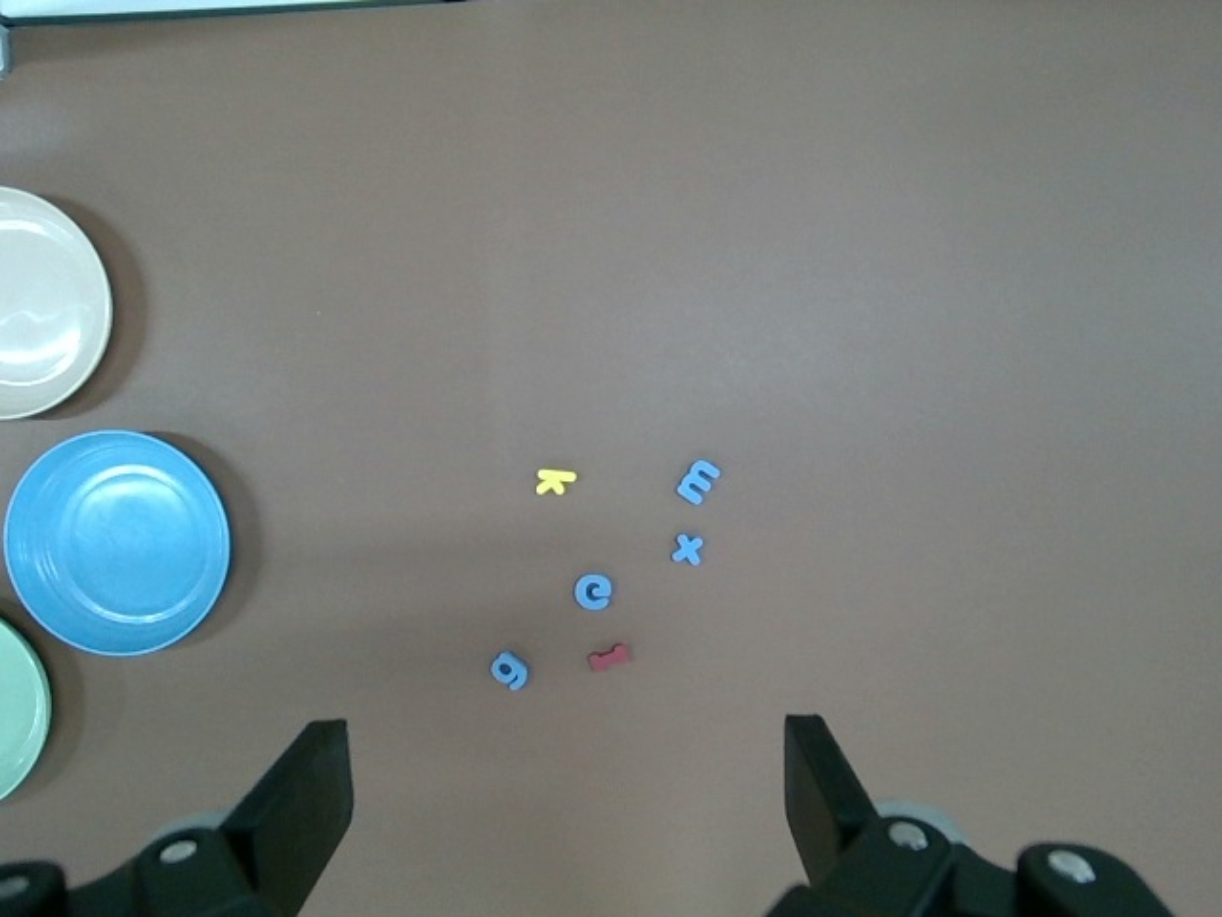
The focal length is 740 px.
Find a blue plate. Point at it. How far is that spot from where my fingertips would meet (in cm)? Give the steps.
Where the fingertips would meet: pixel (566, 730), depth ≈ 16.4 cm
Blue plate: pixel (117, 526), depth ≈ 65.8 cm
Ahead = object depth - fingertip depth = 65.8 - 16.4 = 49.4 cm
Right of the fingertips ≈ -43.6 cm
Down from the fingertips ≈ -0.2 cm
Total distance = √(ahead² + right² + down²) = √(49.4² + (-43.6)² + (-0.2)²) = 65.9 cm
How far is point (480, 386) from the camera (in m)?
0.651
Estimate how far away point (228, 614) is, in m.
0.666
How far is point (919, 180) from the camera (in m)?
0.634
